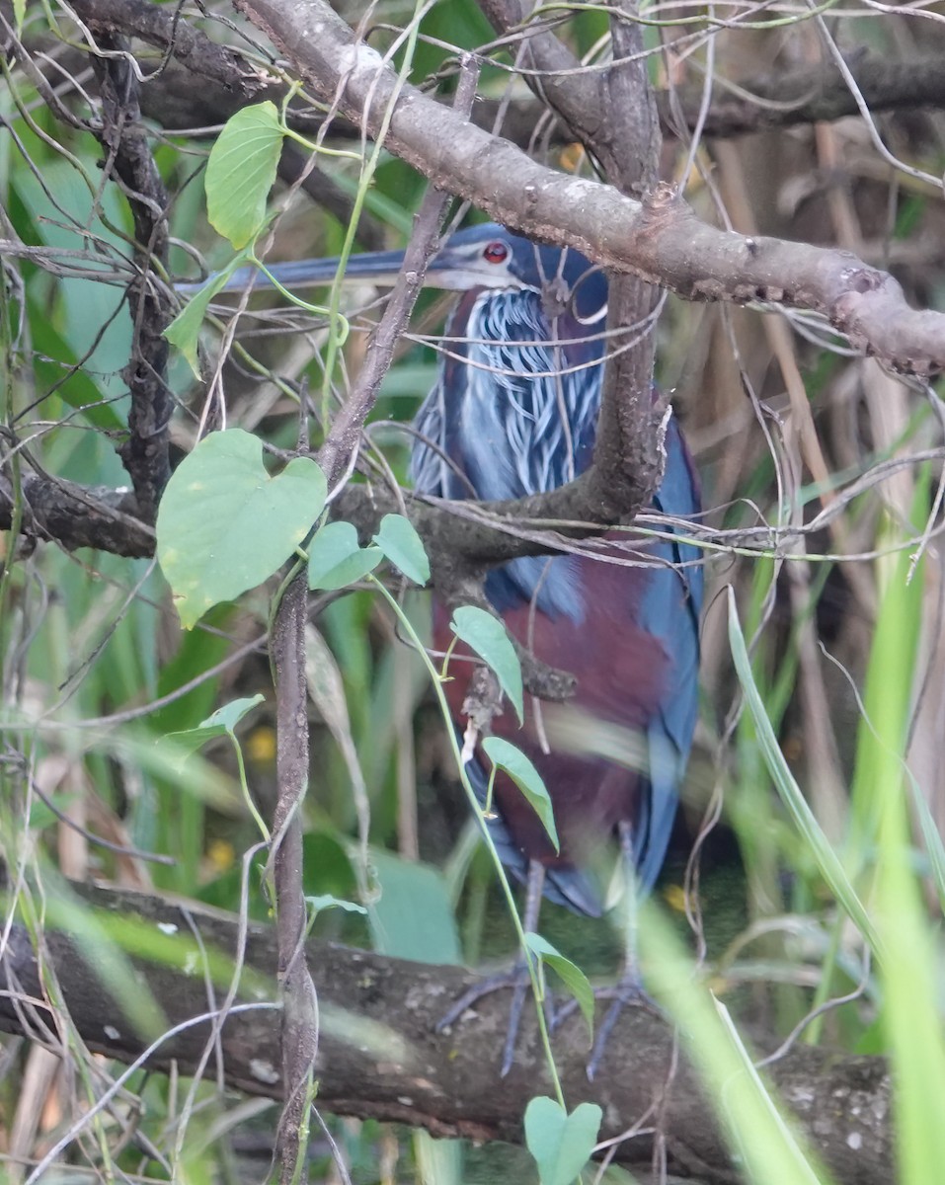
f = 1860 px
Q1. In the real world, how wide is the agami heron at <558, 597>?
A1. 4.8 in

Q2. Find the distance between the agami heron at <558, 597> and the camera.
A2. 31.9 in

